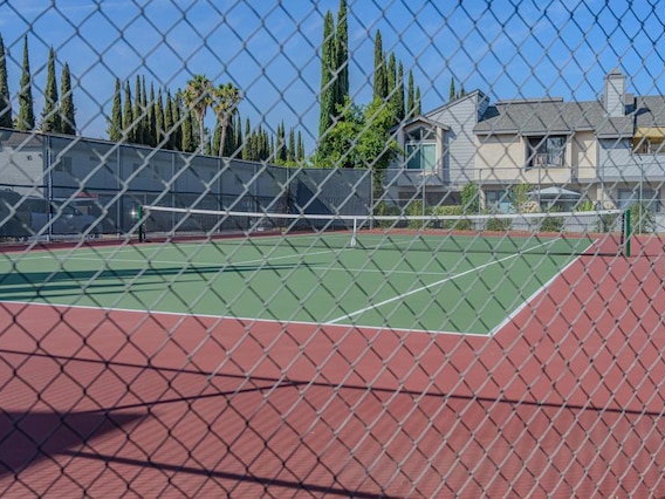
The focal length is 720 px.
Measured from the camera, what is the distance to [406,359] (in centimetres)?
622

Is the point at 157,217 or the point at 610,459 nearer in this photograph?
the point at 610,459

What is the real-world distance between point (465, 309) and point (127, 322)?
13.5ft

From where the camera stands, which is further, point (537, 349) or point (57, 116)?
point (537, 349)

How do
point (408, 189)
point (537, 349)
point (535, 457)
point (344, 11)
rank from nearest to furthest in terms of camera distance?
point (344, 11)
point (408, 189)
point (535, 457)
point (537, 349)

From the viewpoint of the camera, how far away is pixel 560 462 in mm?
3820

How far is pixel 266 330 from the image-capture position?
7385mm

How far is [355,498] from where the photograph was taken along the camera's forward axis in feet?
10.8

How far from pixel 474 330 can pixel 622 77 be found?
432cm

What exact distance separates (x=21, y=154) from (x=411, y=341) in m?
4.83

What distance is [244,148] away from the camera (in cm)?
203

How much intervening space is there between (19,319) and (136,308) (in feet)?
4.29

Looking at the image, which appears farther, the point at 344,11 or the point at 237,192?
the point at 237,192

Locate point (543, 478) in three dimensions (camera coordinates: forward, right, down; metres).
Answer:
(3.60, 1.05, 1.14)

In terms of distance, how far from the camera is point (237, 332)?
7.39 metres

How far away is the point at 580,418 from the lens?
4476 mm

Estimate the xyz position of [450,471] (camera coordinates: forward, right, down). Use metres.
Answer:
(3.60, 0.58, 1.10)

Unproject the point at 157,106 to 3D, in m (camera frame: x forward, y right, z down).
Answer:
(1.85, -0.45, -0.37)

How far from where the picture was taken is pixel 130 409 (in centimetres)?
463

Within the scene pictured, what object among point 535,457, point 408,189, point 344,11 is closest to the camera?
point 344,11

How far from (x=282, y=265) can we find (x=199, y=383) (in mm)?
9056

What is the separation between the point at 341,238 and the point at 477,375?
60.7ft

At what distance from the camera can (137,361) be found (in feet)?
19.7
